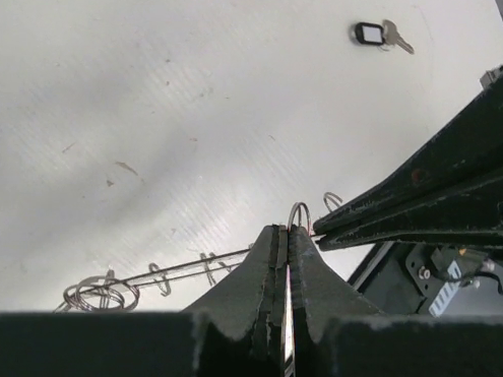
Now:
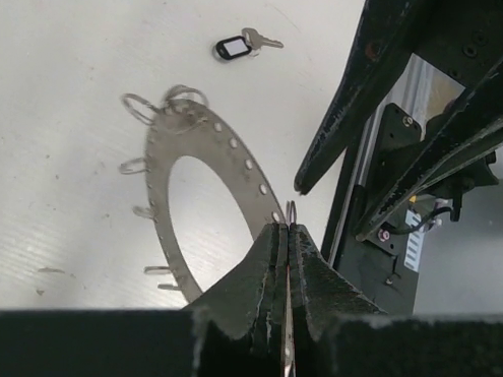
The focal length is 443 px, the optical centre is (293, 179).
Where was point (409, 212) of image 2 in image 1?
[453, 263]
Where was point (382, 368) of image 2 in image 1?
on the gripper
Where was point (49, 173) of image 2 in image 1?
[162, 76]
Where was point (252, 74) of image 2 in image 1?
[376, 67]
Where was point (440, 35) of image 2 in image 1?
moved
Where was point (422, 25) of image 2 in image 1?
moved
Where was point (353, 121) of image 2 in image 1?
moved
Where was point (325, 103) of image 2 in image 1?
[426, 124]
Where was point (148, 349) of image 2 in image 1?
on the gripper
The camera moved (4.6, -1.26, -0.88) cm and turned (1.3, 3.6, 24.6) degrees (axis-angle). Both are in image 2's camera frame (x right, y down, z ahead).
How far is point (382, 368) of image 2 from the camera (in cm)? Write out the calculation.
Same point in image 1: it moves with the camera, so can't triangulate
Depth by eye ≈ 3.1 cm
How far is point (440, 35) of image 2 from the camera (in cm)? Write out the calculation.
Same point in image 1: it moved, so can't triangulate
Depth by eye ≈ 16.4 cm
